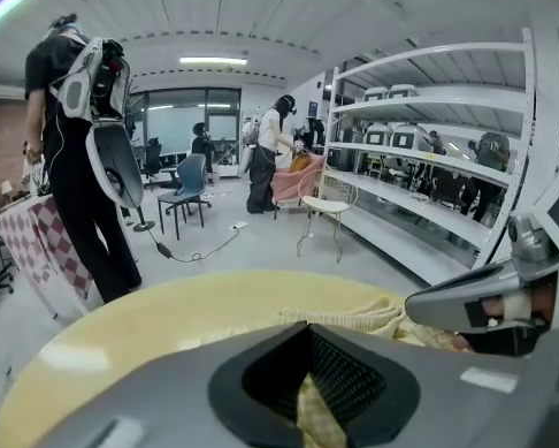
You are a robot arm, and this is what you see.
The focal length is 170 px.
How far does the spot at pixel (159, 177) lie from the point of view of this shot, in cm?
~391.1 cm
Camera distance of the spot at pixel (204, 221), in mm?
~2171 mm
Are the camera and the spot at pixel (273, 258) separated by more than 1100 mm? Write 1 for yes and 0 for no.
1
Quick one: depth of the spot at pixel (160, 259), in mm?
~1426 mm
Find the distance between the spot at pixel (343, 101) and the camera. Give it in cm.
~515.4 cm
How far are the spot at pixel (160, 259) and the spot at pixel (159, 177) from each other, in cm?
~345.7 cm
